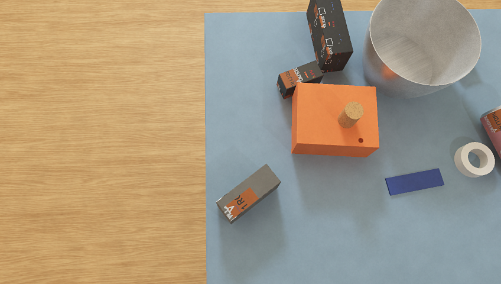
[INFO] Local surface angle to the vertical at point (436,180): 90°
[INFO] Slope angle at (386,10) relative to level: 79°
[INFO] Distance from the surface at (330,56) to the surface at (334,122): 11 centimeters
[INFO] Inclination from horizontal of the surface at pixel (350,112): 1°
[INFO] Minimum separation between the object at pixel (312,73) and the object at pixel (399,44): 7 centimeters
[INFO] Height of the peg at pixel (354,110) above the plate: 4 centimeters
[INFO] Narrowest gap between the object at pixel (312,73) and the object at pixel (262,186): 13 centimeters
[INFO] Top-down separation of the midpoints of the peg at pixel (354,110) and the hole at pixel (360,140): 4 centimeters
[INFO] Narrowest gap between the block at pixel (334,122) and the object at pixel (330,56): 5 centimeters
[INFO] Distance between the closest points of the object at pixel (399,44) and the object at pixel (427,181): 12 centimeters
